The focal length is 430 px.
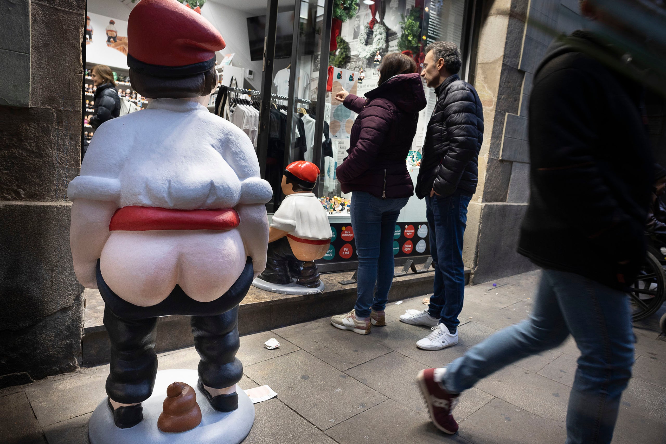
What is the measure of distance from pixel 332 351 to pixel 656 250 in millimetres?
3330

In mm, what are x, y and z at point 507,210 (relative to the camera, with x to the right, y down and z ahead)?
(2099, -144, 5172)

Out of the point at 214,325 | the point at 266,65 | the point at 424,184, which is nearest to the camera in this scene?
the point at 214,325

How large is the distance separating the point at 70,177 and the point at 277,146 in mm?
2426

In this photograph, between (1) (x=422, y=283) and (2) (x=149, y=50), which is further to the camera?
(1) (x=422, y=283)

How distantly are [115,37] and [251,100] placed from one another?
4514 millimetres

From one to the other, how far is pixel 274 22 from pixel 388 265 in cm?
256

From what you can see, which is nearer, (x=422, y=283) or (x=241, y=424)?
(x=241, y=424)

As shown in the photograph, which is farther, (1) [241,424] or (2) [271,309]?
(2) [271,309]

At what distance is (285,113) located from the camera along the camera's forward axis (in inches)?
176

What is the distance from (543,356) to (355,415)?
171 centimetres

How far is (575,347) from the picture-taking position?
3.33 meters

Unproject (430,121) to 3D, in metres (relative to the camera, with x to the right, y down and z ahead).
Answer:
(0.70, -0.73, 3.10)

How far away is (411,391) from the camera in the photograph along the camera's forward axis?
95.7 inches

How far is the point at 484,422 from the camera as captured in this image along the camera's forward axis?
219cm

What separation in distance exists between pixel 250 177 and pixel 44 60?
128 centimetres

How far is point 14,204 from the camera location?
80.3 inches

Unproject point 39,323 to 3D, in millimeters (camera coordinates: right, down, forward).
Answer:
(-1489, 518, 2184)

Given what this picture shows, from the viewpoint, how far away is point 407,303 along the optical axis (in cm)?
409

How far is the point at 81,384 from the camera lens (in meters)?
2.22

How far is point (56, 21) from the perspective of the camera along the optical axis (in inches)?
81.5

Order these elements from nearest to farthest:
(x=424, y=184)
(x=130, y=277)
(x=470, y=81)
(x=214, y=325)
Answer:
(x=130, y=277), (x=214, y=325), (x=424, y=184), (x=470, y=81)

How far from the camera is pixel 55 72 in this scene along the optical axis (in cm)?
210
